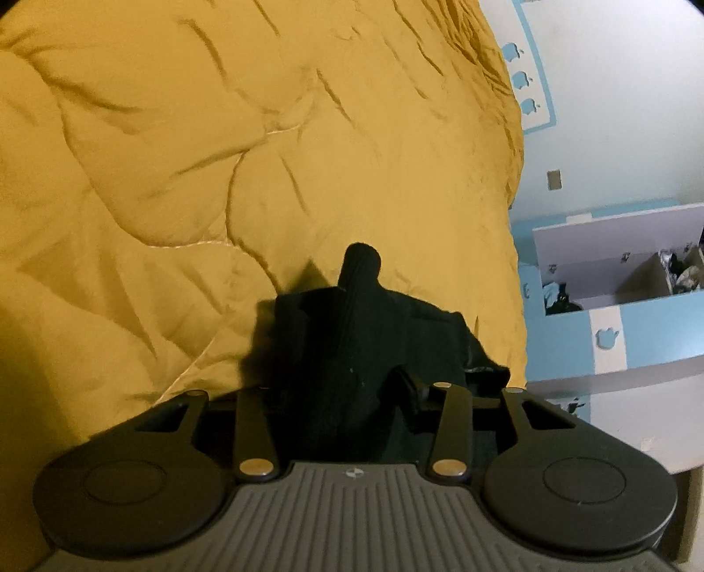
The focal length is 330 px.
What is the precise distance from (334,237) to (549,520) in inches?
6.09

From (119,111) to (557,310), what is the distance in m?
2.220

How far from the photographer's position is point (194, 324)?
0.313ft

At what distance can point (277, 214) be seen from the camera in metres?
0.135

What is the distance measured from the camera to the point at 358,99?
22.3cm

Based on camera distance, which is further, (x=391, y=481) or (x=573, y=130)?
(x=573, y=130)

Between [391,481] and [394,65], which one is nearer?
[391,481]

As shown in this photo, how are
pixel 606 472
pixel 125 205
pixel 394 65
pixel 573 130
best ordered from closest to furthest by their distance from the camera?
pixel 606 472 → pixel 125 205 → pixel 394 65 → pixel 573 130

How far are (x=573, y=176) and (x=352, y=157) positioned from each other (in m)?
2.233

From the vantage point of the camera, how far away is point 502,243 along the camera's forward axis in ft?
3.000

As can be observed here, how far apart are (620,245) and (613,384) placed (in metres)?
0.898

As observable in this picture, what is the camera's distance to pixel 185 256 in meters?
0.096

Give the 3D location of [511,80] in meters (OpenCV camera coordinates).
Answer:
(0.830, -1.131, 1.322)

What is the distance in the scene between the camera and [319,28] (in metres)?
0.190

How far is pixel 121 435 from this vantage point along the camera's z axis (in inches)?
2.46

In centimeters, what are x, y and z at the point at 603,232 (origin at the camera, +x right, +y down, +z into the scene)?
(152.0, -37.8, 156.1)

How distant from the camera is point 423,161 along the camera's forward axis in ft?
1.121

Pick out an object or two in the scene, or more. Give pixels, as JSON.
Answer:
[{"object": "garment", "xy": [365, 339]}]
